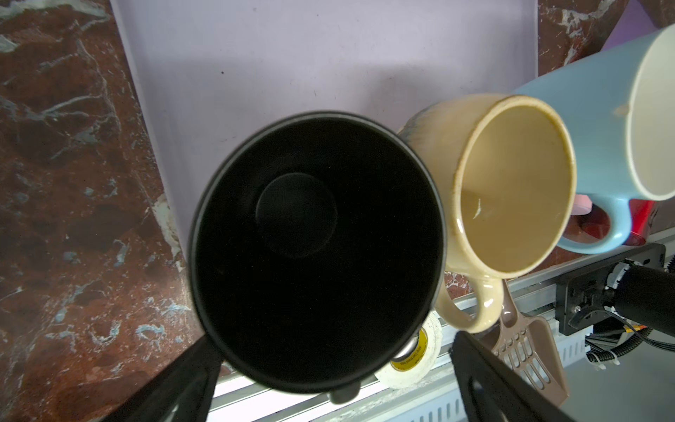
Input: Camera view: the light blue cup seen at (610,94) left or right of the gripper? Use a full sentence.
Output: From the hand's current position, the light blue cup seen at (610,94) is to the right.
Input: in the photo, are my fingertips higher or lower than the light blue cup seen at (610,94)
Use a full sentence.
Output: In the photo, the fingertips appear lower than the light blue cup seen at (610,94).
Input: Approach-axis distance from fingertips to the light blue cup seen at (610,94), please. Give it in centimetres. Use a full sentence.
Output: In the gripper's forward direction, the gap from the tips to the light blue cup seen at (610,94) measures 6.5 cm.
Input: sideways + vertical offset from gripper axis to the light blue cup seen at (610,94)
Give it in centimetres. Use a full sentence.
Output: The sideways and vertical offset from the gripper's axis to the light blue cup seen at (610,94) is 13.6 cm right and 8.3 cm up.
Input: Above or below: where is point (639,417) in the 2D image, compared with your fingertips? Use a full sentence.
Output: In the 2D image, point (639,417) is below the fingertips.
